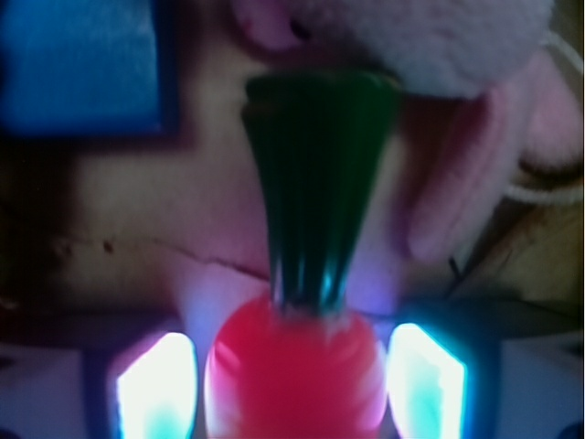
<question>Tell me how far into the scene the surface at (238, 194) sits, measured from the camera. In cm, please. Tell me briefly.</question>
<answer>Roughly 6.2 cm from the viewpoint.</answer>
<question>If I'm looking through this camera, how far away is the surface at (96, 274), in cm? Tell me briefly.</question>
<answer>The surface at (96, 274) sits about 6.3 cm away.</answer>
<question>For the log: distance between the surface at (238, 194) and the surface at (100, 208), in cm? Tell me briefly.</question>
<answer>approx 2.8 cm</answer>
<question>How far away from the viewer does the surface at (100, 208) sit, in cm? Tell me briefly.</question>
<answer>6.0 cm from the camera.</answer>
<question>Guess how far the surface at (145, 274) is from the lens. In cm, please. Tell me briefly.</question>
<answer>6.4 cm.</answer>
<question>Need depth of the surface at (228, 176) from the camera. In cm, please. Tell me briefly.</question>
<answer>6.1 cm or so.</answer>
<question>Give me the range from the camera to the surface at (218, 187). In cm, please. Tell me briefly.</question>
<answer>The camera is 6.1 cm from the surface at (218, 187).</answer>
